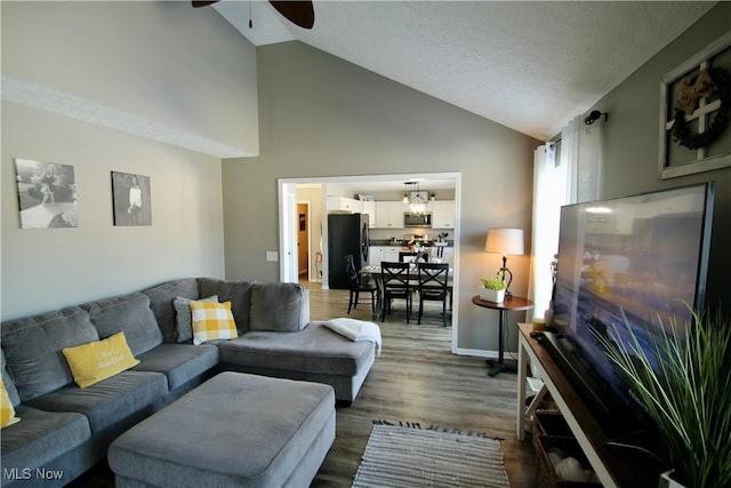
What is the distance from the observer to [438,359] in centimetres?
374

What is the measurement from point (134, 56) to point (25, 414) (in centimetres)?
255

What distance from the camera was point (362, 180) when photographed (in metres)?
4.12

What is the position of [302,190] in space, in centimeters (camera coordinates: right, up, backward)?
(-160, 135, -835)

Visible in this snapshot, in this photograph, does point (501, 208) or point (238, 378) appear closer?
point (238, 378)

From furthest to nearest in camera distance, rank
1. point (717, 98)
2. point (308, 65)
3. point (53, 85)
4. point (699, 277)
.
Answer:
point (308, 65), point (53, 85), point (717, 98), point (699, 277)

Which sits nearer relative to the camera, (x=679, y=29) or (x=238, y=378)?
(x=679, y=29)

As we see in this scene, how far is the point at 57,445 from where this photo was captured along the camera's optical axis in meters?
1.70

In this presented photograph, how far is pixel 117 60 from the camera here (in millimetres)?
2486

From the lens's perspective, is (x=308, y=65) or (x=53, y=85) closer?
(x=53, y=85)

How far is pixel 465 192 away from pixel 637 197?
2.51 meters

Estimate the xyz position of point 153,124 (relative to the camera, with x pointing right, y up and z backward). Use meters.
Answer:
(-1.85, 1.04, -2.88)

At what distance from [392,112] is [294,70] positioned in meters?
1.37

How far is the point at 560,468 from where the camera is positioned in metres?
1.62

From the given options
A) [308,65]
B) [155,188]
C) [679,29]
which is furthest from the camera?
[308,65]

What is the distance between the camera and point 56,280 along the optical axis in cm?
256

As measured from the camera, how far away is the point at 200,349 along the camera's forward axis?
288 centimetres

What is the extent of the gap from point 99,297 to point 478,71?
373cm

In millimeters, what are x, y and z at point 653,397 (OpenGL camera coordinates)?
(843, -448, -968)

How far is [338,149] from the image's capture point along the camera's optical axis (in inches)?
161

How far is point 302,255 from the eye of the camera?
9.07 meters

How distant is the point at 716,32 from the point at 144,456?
120 inches

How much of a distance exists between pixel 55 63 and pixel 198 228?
2.20 meters
